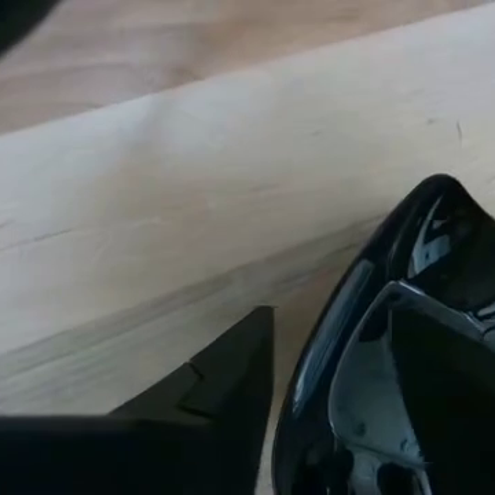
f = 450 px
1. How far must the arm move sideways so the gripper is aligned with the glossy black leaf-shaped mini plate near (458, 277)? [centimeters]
From here, 2.6 cm right.
